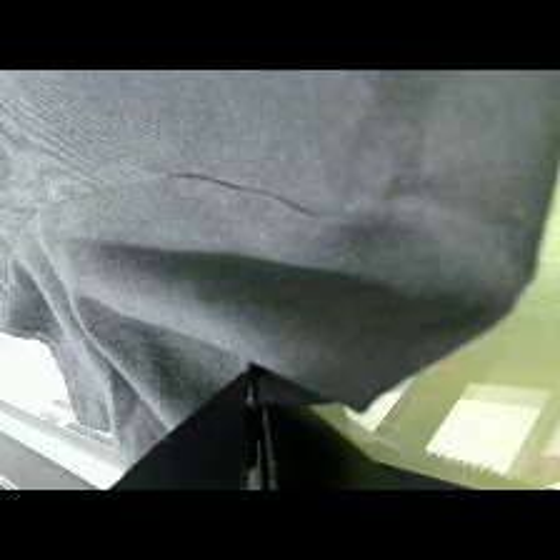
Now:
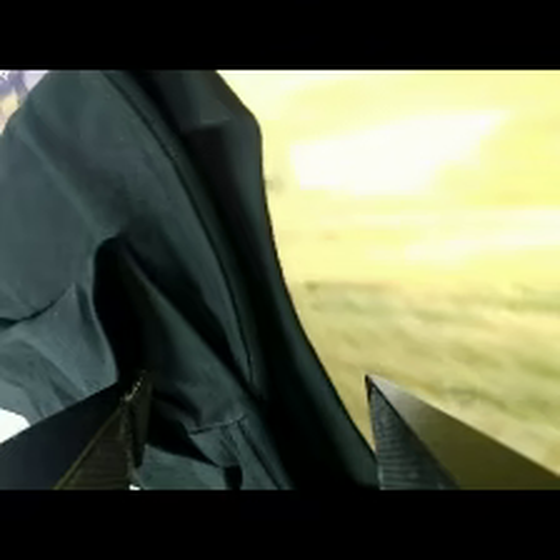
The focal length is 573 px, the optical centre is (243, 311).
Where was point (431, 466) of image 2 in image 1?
on the gripper
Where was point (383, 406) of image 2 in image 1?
on the gripper
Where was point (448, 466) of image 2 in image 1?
on the gripper
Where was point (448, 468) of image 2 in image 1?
on the gripper
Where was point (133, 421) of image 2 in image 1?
on the gripper
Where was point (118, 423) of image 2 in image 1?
on the gripper
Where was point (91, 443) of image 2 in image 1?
on the gripper
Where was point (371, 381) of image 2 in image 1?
on the gripper
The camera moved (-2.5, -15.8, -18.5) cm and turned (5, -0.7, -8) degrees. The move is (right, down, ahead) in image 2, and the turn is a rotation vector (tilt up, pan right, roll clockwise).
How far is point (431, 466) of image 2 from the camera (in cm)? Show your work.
Same point in image 1: it moves with the camera, so can't triangulate
Estimated depth ≈ 12.1 cm
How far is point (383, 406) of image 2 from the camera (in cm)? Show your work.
Same point in image 1: it moves with the camera, so can't triangulate
Estimated depth ≈ 14.7 cm
